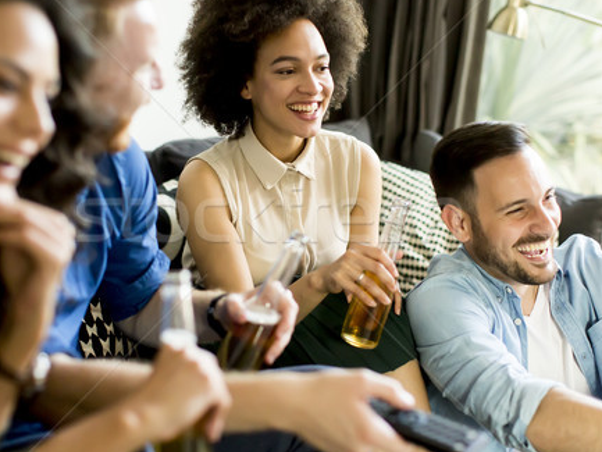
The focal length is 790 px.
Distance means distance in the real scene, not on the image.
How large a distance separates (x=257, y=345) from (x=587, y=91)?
7.37 ft

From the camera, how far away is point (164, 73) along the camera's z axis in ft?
7.35

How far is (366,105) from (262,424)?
232 centimetres

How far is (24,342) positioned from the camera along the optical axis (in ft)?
2.56

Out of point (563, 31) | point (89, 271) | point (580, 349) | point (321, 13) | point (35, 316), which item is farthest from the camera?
point (563, 31)

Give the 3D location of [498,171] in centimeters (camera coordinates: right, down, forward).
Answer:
(39, -11, 155)

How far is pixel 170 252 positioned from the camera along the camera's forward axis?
1647 mm

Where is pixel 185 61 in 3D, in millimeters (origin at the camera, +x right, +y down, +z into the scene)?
(-289, -410, 1951)

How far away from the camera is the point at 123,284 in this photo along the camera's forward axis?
1.30 meters

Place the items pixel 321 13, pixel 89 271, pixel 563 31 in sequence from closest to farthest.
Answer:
pixel 89 271, pixel 321 13, pixel 563 31

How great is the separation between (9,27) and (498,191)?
1060mm

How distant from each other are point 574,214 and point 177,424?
155 cm

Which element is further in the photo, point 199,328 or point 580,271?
point 580,271

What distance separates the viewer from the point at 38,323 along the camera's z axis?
0.77m

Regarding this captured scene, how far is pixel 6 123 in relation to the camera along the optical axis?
720mm

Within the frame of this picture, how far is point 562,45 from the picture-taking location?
9.55 ft

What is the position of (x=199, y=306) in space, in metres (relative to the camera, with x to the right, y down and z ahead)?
(-0.16, 0.13, 1.22)

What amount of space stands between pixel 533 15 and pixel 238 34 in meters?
1.55

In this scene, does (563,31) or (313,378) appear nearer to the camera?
(313,378)

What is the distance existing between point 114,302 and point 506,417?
670 millimetres

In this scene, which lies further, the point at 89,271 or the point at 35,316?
the point at 89,271

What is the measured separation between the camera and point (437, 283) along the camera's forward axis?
150cm

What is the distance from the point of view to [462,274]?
4.97 ft
